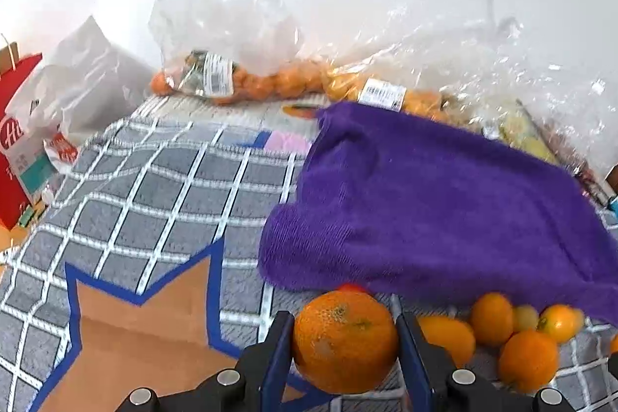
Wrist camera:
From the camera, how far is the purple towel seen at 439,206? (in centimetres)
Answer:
Close to 26.8 centimetres.
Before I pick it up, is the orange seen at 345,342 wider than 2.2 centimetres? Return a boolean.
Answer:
True
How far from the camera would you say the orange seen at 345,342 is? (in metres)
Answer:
About 0.099 metres.
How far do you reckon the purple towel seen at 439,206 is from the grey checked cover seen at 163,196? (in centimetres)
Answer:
Approximately 24.0 centimetres.
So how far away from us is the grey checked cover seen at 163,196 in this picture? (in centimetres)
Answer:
Estimated at 21.0 centimetres.
